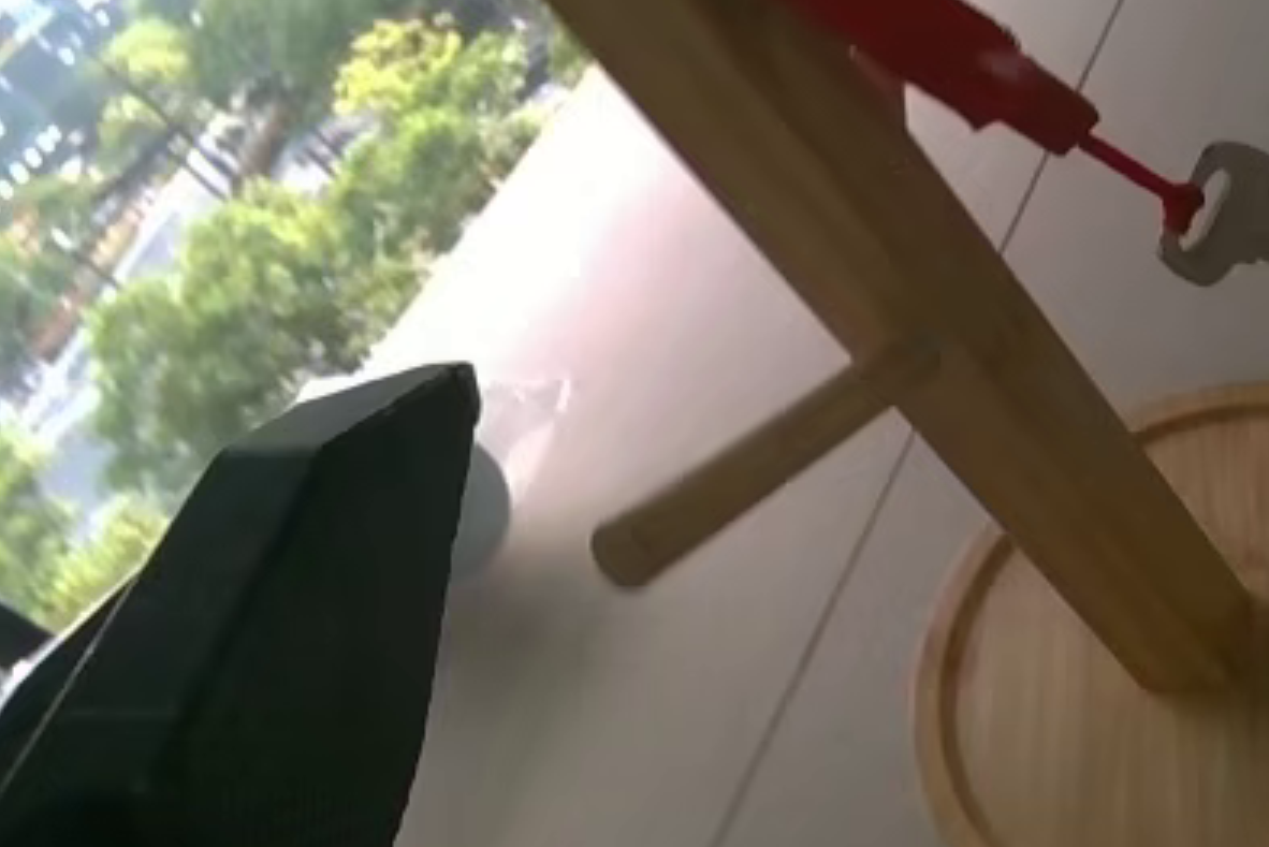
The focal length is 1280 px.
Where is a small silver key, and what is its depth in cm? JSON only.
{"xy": [1248, 230], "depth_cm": 18.5}
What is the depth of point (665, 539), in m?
0.17
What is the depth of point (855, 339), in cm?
18.8
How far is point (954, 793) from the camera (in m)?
0.25
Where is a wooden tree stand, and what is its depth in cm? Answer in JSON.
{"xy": [1177, 761], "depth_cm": 22.7}
